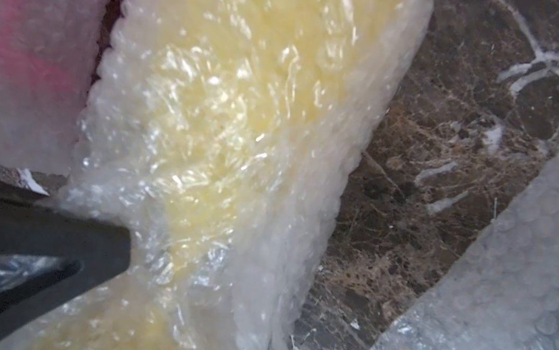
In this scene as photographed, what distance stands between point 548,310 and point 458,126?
97mm

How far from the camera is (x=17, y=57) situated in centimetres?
17.5

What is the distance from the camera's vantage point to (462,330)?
0.17 meters

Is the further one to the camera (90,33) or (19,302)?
(90,33)

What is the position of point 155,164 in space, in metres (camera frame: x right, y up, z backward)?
(-0.036, 0.003, -0.108)

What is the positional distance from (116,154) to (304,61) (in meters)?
0.06

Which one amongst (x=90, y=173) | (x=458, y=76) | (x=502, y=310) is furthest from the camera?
(x=458, y=76)

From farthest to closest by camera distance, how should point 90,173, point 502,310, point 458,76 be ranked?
point 458,76, point 502,310, point 90,173

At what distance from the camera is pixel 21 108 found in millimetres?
179

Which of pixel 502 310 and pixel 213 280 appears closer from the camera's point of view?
pixel 213 280

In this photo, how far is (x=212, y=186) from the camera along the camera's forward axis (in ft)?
0.36

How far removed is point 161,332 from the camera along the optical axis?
11.6 cm

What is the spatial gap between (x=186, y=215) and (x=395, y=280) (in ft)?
0.40

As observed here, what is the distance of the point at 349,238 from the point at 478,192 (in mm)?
72

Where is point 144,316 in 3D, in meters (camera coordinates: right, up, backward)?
(-0.043, -0.043, -0.116)

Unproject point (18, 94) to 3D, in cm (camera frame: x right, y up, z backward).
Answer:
(-12.2, 3.5, -17.7)

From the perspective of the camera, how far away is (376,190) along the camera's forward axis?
191mm

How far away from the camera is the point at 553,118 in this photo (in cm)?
17.8

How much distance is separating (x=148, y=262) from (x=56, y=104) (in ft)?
0.40

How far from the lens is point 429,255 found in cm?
18.1

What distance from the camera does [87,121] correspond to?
109 mm

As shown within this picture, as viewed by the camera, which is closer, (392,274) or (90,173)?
(90,173)

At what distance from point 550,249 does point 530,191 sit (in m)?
0.03
